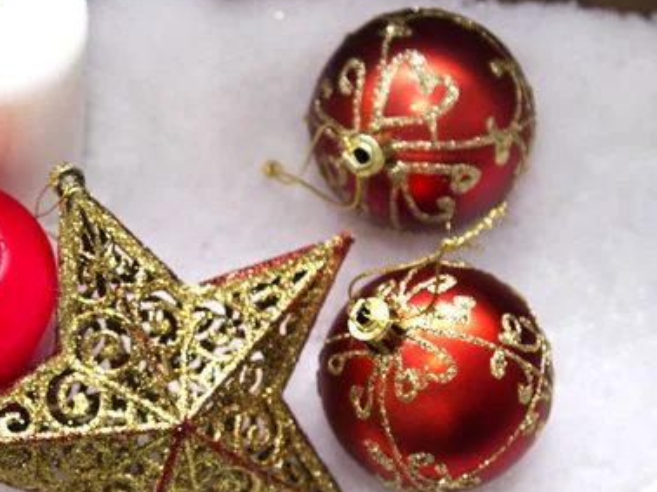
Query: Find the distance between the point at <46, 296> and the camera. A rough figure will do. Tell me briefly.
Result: Somewhere near 65 cm.
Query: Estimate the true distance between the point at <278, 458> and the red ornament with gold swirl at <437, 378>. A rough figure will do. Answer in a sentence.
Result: That's roughly 6 cm.
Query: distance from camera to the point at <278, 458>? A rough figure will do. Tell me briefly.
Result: Estimated at 67 cm.
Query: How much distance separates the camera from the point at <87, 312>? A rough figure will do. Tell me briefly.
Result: Roughly 65 cm.
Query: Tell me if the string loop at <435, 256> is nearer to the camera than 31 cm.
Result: No.
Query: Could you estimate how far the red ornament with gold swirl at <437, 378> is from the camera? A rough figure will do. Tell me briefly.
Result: Close to 65 cm.
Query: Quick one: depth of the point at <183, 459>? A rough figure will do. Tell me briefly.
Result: Around 65 cm.
